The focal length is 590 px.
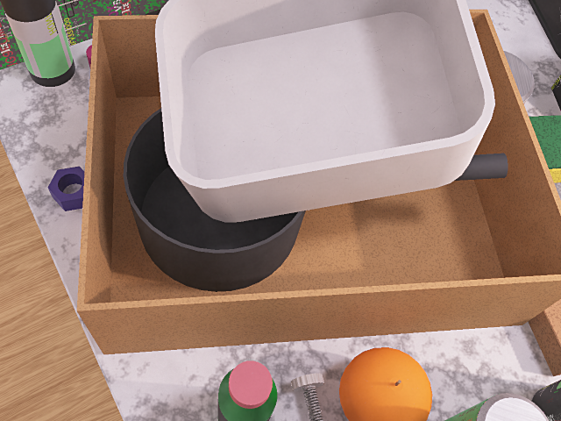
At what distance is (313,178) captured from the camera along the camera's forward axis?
446mm

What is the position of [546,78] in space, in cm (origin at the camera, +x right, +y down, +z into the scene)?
(32.9, -16.4, 74.9)

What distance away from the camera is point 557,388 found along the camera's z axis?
50.7cm

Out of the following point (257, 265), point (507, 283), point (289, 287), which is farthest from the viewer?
point (289, 287)

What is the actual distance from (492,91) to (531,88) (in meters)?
0.294

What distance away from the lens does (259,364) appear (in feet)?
1.357

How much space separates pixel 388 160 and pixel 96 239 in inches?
9.87

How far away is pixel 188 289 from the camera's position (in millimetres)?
567

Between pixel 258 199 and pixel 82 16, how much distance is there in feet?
1.657

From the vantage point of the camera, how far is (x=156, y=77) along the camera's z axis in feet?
2.126

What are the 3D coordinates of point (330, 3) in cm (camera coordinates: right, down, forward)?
(4.4, -18.6, 53.4)

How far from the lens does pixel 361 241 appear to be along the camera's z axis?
2.004 ft

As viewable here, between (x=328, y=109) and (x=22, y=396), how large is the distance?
3.515 ft

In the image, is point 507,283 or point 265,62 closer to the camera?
point 507,283

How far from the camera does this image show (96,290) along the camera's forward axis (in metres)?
0.486

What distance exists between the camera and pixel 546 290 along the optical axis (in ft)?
1.636

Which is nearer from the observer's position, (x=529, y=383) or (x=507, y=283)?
(x=507, y=283)

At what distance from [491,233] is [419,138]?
0.564ft

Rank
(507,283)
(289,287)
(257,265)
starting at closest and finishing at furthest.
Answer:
(507,283) → (257,265) → (289,287)

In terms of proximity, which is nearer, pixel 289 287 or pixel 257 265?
pixel 257 265

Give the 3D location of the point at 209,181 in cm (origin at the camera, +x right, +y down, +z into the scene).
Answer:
(-5.3, -2.2, 43.8)

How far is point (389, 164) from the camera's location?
442 mm

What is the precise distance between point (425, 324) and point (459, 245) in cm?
11.1
